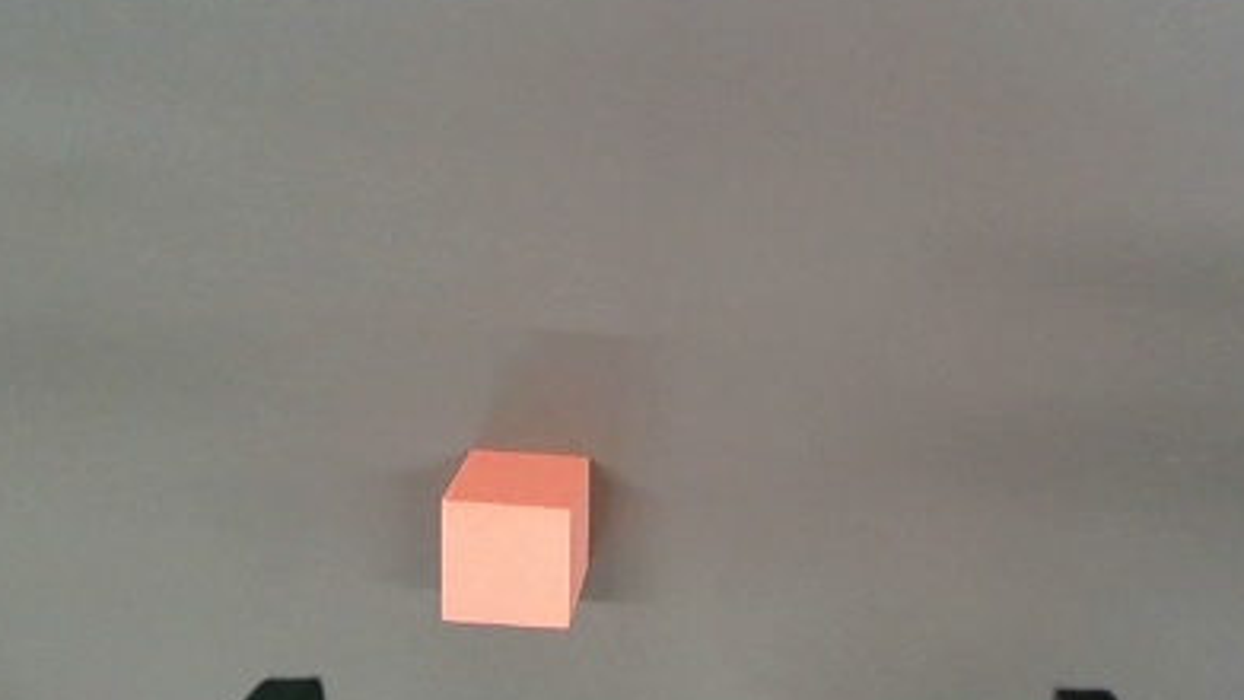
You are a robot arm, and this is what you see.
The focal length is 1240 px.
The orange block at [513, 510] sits 562 millimetres from the camera.
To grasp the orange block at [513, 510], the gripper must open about 66 millimetres.
